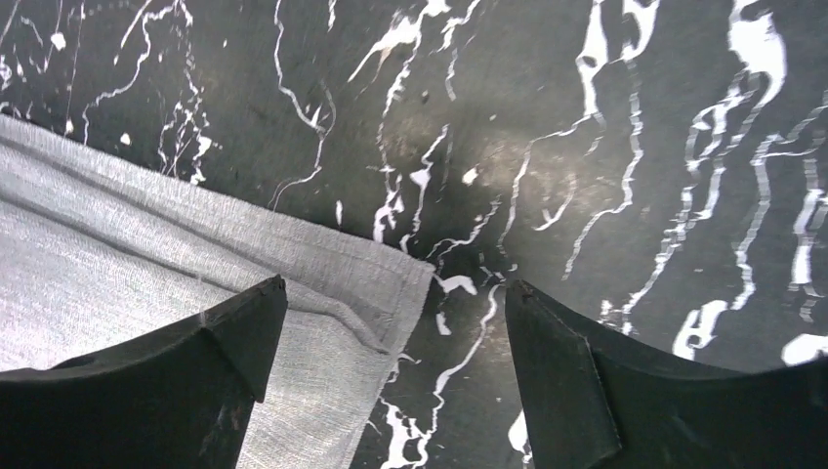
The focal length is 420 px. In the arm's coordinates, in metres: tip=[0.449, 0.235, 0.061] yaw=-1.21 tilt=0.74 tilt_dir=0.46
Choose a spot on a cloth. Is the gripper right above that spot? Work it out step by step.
Cloth: at (130, 248)
Going straight down, the gripper lands at: (404, 265)
Gap right in the image ≈ -0.128 m
Gap up in the image ≈ 0.007 m
Image right, in the arm's axes = (cos(yaw), sin(yaw)) = (cos(-1.21), sin(-1.21)) = (0.353, -0.936)
Image up, in the arm's axes = (-sin(yaw), cos(yaw)) = (0.936, 0.353)
Move = gap right × image right + gap up × image up = -0.128 × (0.353, -0.936) + 0.007 × (0.936, 0.353) = (-0.039, 0.122) m
New position = tip + move = (0.449, 0.235) + (-0.039, 0.122) = (0.410, 0.357) m
Distance to move = √((-0.039)² + 0.122²) = 0.128 m
Lined up (within 0.02 m)? 0.128 ≥ 0.02, so no
